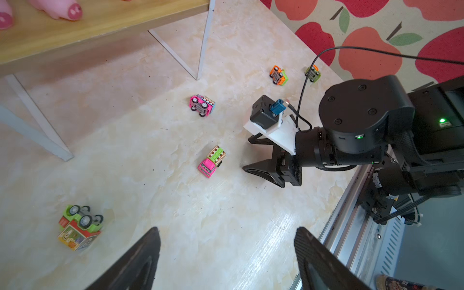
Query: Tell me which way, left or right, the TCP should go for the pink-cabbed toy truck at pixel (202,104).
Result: left
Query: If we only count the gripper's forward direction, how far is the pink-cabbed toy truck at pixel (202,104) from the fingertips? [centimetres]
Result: 27.1
